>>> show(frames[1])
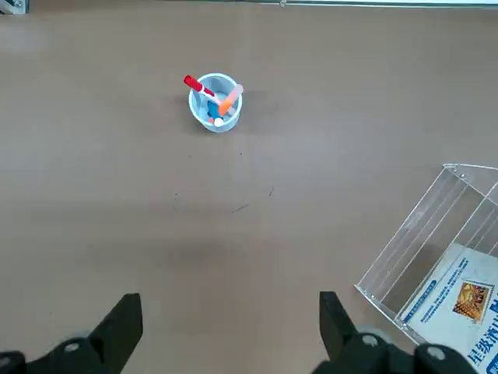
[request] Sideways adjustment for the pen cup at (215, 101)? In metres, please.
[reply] 0.054 meters to the left
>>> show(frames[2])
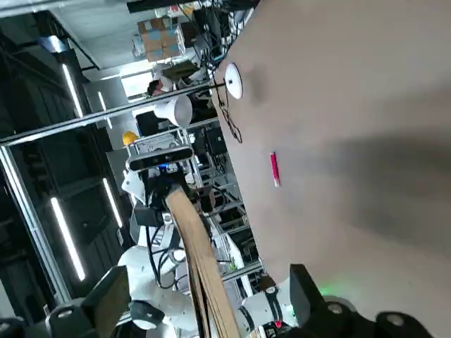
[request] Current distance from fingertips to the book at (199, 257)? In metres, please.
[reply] 0.053 meters
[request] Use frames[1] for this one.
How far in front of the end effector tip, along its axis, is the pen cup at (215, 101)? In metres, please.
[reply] 0.400 meters
